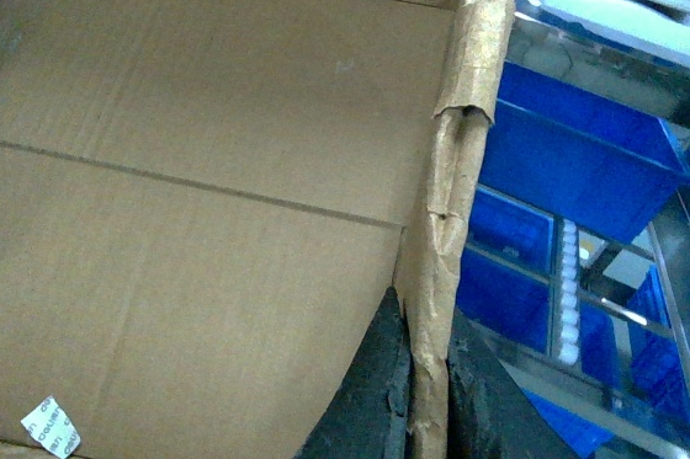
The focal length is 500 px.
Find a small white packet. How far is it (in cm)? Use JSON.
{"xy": [44, 425], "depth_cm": 24.3}
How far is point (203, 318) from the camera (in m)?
0.253
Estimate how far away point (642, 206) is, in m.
0.933
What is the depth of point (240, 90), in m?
0.302
